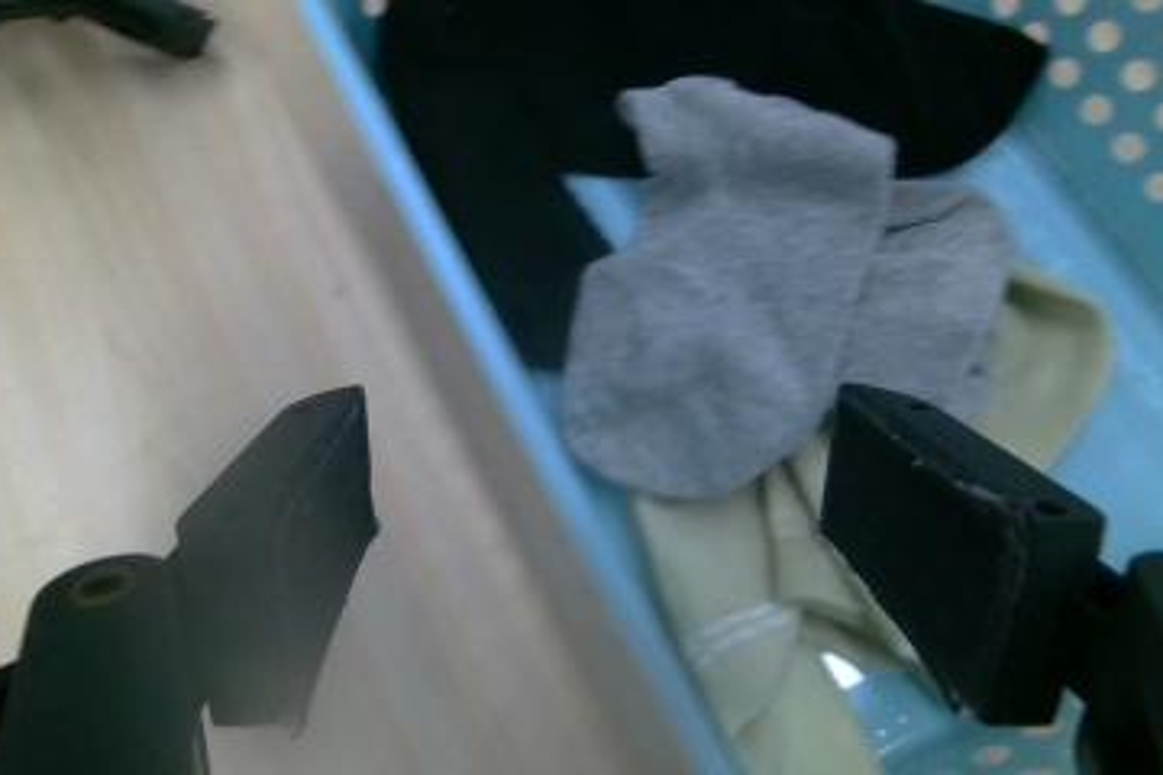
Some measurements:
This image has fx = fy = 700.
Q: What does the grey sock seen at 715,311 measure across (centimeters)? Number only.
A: 7.4
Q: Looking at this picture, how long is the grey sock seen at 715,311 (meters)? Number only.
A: 0.112
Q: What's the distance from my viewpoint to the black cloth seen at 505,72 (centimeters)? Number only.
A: 24.1
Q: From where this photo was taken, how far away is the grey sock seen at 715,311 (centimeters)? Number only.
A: 20.2
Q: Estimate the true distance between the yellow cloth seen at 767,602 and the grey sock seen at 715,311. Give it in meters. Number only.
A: 0.081
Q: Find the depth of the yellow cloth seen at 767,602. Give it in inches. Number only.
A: 7.3
